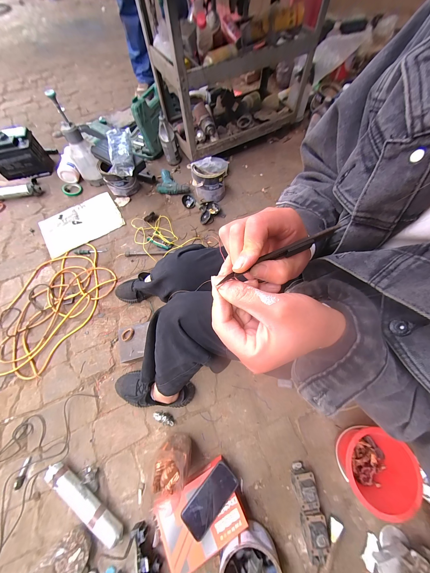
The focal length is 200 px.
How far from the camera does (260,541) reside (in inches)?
20.26

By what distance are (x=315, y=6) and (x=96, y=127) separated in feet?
5.996

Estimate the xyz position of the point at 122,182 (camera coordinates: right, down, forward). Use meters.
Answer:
(-0.430, -0.488, 0.926)

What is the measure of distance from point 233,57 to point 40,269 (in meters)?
1.212

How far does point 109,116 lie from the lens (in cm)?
112.8

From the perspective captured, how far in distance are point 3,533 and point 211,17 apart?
178.1 centimetres

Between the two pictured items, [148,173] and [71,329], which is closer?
[71,329]

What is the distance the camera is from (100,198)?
99.8 centimetres

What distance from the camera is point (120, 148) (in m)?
0.836

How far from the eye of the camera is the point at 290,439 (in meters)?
0.639

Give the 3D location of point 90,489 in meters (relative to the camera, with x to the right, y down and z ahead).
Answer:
(-0.358, 0.586, 0.604)

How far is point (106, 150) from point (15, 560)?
4.476ft

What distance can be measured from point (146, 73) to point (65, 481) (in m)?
1.957

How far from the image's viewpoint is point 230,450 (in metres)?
0.641

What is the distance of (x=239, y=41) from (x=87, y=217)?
41.10 inches

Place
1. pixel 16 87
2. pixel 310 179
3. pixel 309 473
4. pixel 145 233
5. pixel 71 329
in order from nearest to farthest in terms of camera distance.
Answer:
pixel 310 179 < pixel 309 473 < pixel 71 329 < pixel 145 233 < pixel 16 87

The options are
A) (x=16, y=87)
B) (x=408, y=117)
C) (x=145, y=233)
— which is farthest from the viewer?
(x=16, y=87)

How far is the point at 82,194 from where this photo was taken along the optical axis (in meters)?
1.036

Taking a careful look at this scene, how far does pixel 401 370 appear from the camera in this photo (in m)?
0.202

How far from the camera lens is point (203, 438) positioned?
0.652 meters

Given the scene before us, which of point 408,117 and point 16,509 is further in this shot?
point 16,509

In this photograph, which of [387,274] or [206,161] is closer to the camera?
[387,274]

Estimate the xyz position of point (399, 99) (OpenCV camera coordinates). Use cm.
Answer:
(16.5, -16.8, 16.8)
